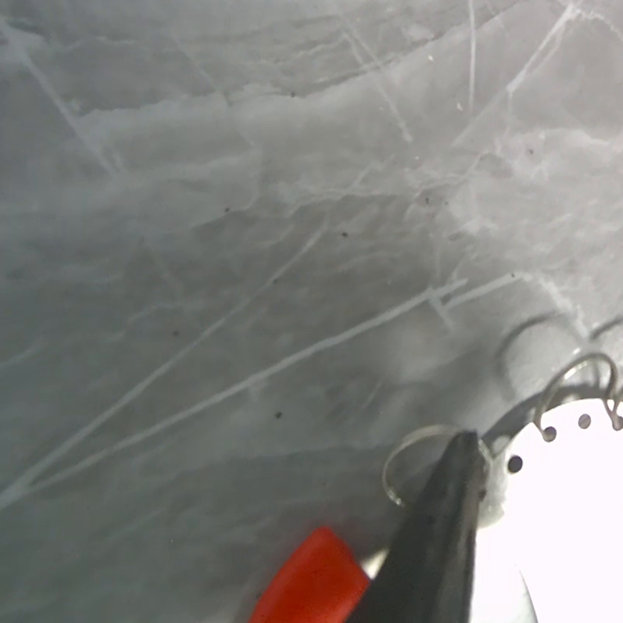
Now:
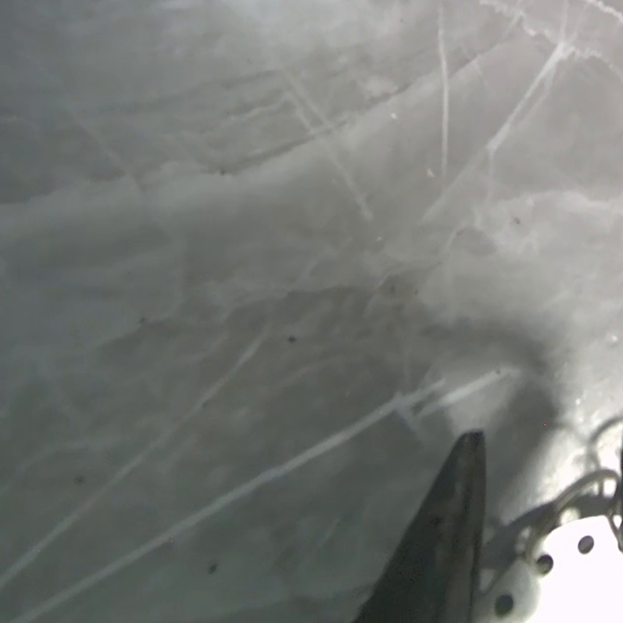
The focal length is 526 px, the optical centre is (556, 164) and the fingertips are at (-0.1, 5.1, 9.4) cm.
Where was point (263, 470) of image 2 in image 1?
[320, 338]
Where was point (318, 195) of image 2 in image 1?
[368, 118]
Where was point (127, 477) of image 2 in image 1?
[212, 334]
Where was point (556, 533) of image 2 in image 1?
[559, 409]
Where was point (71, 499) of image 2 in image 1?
[169, 348]
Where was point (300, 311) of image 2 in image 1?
[352, 212]
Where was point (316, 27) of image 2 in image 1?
out of view
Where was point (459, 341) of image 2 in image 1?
[480, 247]
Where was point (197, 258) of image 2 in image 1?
[271, 163]
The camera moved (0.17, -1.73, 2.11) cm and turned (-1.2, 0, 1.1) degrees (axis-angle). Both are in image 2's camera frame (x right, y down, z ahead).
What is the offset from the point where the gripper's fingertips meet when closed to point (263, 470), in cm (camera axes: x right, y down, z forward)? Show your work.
Same point in image 1: (320, 338)
Lens distortion: small
Without the rotation = (320, 338) rotated by (1.2, 0, -1.1) degrees = (325, 330)
Shift in y = 330 - 470 = -140 px
Pixels from centre = 330 - 164 = 166 px
Depth = (focal length * move down - pixels from centre * move ahead) / shift = (526 * (-1.73) - 166 * 2.11) / (-140) = (-909.98 - 350.26) / (-140) = -1260.24 / (-140) = 9.0 cm
Right of the camera ~ -5.0 cm
Down from the camera ~ 4.9 cm
From the fingertips = (right, down, depth) - fingertips = (-5.0, 4.9, 9.0) - (-0.1, 5.1, 9.4) = (-4.9, -0.2, -0.4) cm
Is that point where the fingertips would close? maybe
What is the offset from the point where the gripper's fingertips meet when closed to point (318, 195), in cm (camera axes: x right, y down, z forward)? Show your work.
Same point in image 1: (368, 118)
Lens distortion: small
Without the rotation = (368, 118) rotated by (1.2, 0, -1.1) degrees = (367, 111)
Shift in y = 111 - 195 = -84 px
Pixels from centre = 111 - 164 = -53 px
Depth = (focal length * move down - pixels from centre * move ahead) / shift = (526 * (-1.73) - (-53) * 2.11) / (-84) = (-909.98 - (-111.83)) / (-84) = -798.15 / (-84) = 9.5 cm
Right of the camera = (x - centre x) * depth / focal length = (318 - 556) * 9.5 / 526 = -4.3 cm
Down from the camera = (y - centre y) * depth / focal length = (195 - 164) * 9.5 / 526 = 0.6 cm
From the fingertips = (right, down, depth) - fingertips = (-4.3, 0.6, 9.5) - (-0.1, 5.1, 9.4) = (-4.2, -4.5, 0.1) cm
Is that point where the fingertips would close? no
